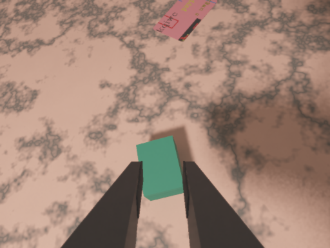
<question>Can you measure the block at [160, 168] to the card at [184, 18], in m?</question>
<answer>0.226</answer>
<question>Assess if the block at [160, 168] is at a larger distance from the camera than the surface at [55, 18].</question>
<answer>no</answer>
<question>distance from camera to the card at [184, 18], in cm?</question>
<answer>35.5</answer>
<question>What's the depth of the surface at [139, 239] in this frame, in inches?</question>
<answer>9.4</answer>
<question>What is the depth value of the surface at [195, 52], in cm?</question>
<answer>32.6</answer>
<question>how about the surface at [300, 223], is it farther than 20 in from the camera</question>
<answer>no</answer>
